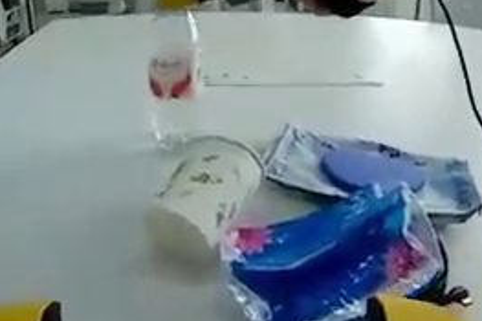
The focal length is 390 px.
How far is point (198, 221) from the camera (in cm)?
24.9
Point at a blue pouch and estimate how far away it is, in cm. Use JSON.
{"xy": [305, 274], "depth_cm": 23.0}
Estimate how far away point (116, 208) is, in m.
0.333
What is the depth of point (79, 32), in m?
0.935
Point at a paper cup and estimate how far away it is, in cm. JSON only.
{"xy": [191, 215], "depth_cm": 24.9}
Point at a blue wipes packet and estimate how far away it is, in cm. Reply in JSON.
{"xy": [448, 193], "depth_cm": 31.4}
